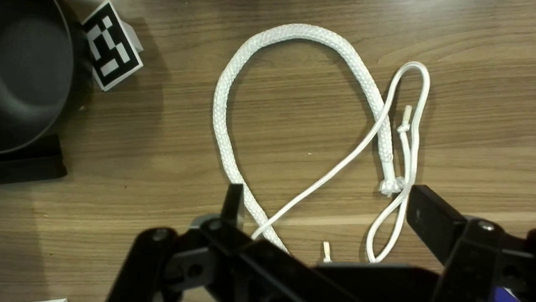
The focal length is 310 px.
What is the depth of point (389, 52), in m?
0.319
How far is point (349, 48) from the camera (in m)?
0.307
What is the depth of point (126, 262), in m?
0.094
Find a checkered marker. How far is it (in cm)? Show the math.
Pixel: (116, 47)
Edges: (89, 16), (128, 76)
Size in pixels = √((128 - 89)² + (76 - 16)²) = 72 px
Actual size ≈ 6.9 cm
Depth = focal length · actual size / size in pixels = 310 · 6.9 / 72 = 29.7 cm
